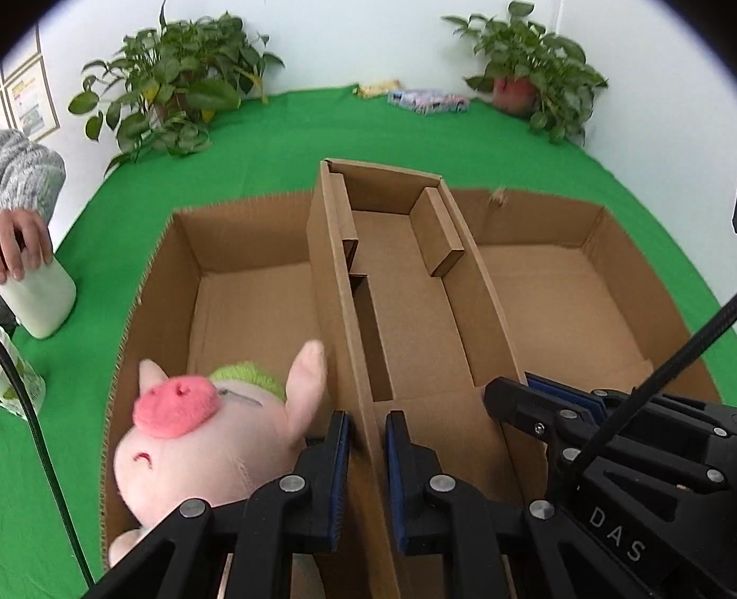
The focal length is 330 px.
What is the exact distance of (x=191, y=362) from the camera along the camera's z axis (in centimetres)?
22.8

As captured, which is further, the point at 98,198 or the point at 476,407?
the point at 98,198

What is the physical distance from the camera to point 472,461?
5.40 inches

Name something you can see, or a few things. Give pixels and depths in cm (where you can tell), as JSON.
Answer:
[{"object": "narrow inner box", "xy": [408, 306], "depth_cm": 18.8}, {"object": "green cloth", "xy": [270, 142], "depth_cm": 50.6}, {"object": "plush pig", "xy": [206, 439], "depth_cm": 10.2}, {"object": "white bottle", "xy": [39, 301]}]

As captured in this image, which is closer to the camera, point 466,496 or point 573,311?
point 466,496

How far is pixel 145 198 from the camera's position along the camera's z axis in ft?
1.313

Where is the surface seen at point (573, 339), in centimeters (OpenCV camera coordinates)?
(18.7, 3.2, 25.3)

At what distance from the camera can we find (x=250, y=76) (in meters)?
0.612

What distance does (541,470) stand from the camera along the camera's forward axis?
0.123 meters

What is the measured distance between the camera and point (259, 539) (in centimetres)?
5.2

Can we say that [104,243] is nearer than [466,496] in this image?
No

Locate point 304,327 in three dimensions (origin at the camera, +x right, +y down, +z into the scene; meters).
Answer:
(-0.051, 0.022, 0.256)

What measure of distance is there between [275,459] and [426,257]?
148 mm

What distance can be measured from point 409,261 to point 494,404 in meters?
0.103

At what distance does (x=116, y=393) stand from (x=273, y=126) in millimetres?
592

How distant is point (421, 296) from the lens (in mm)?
194

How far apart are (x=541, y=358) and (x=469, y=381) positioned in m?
0.112

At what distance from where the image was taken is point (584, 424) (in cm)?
9.1
